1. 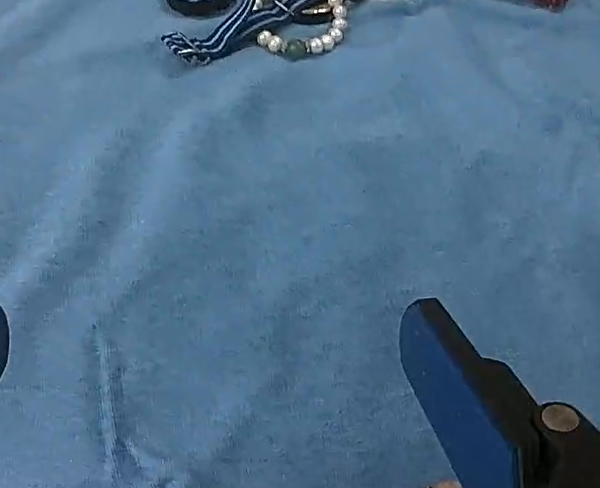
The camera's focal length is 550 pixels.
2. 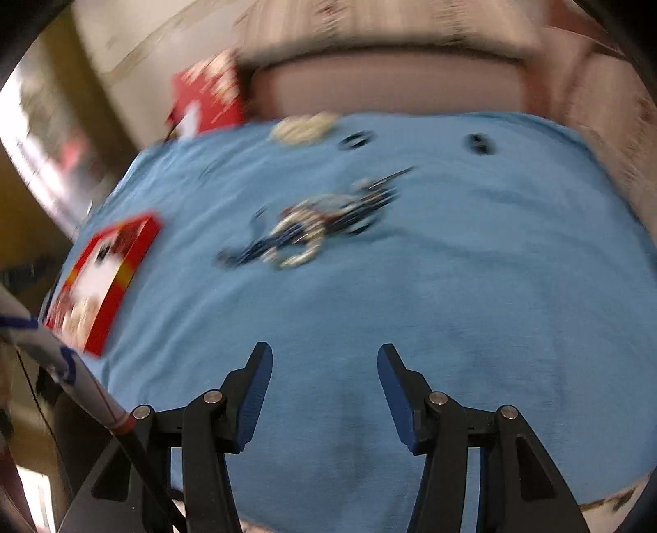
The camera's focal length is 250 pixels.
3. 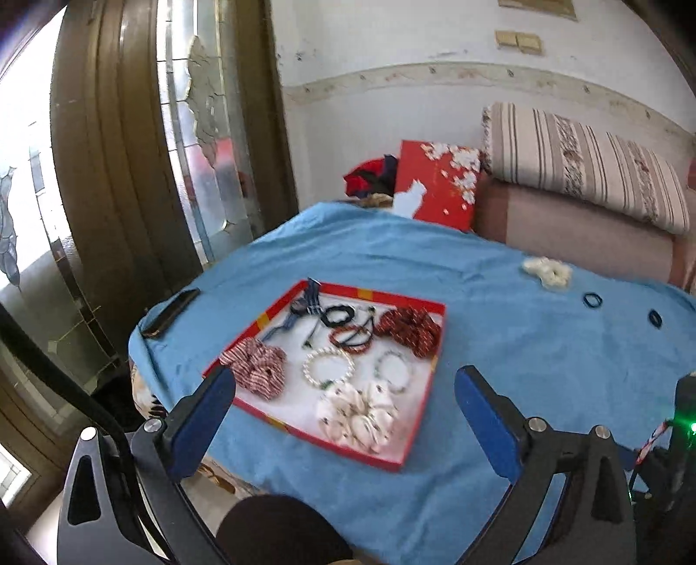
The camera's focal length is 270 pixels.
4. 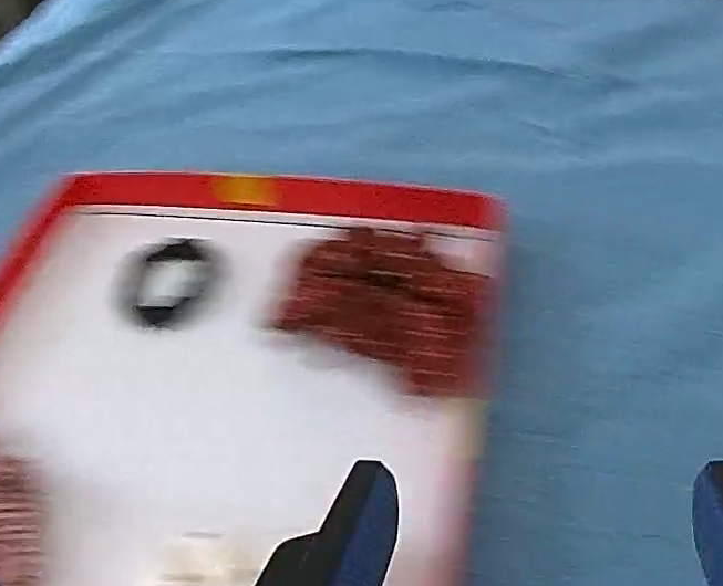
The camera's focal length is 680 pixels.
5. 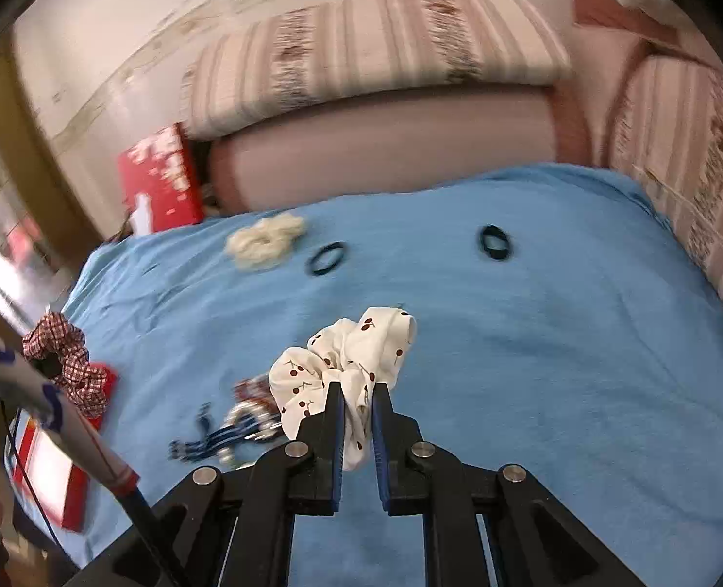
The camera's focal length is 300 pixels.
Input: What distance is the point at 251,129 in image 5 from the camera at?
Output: 19.6 in
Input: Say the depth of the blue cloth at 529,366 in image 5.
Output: 8.7 in
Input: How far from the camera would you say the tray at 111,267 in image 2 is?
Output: 13.3 in
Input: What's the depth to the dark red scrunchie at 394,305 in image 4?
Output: 10.7 in
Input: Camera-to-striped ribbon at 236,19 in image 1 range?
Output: 12.3 in
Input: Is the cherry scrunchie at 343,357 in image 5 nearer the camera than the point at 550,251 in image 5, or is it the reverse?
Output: the cherry scrunchie at 343,357 in image 5
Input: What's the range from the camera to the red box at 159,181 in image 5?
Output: 20.4 in
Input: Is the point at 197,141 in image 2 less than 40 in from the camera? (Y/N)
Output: Y
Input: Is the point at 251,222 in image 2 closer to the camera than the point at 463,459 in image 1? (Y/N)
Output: N
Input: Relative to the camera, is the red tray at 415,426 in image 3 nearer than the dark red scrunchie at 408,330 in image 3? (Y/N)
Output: Y
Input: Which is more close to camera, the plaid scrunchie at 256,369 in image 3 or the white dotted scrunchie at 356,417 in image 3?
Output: the white dotted scrunchie
